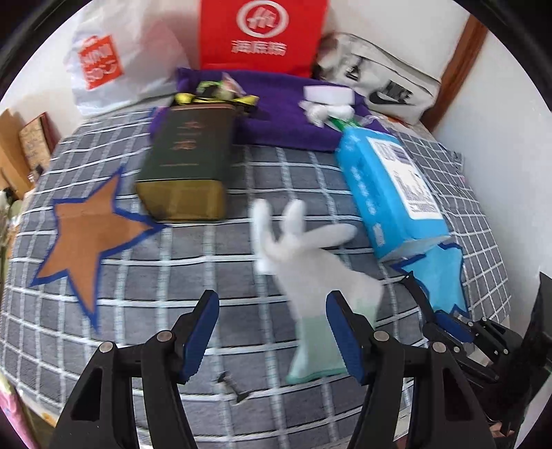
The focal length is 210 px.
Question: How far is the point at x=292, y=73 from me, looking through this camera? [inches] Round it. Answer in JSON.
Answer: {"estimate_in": 13}

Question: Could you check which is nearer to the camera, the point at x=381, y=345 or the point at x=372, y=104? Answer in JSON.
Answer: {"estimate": "point at x=381, y=345"}

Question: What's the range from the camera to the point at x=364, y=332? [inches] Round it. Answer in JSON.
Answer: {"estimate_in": 3}

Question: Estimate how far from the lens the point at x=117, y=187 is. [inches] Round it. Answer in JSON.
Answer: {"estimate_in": 8}

